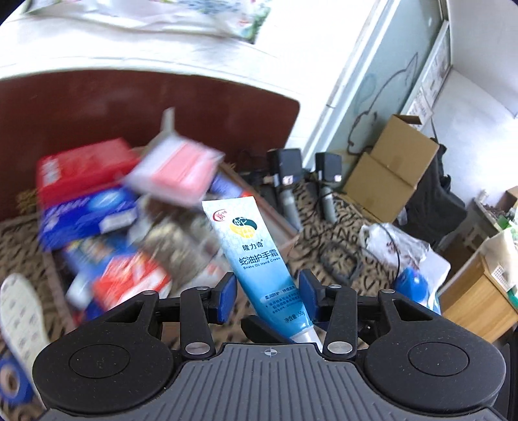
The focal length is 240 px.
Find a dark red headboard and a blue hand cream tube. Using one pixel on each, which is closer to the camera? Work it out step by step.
Dark red headboard: pixel (97, 107), depth ≈ 29.3 cm
Blue hand cream tube: pixel (259, 259), depth ≈ 14.8 cm
Compare the depths: 14.8 < 29.3
Closer to the camera: blue hand cream tube
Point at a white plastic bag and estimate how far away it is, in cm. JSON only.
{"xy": [398, 246], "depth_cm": 54.1}
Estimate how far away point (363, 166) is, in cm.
127.2
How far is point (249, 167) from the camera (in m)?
0.656
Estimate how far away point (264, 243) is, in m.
0.155
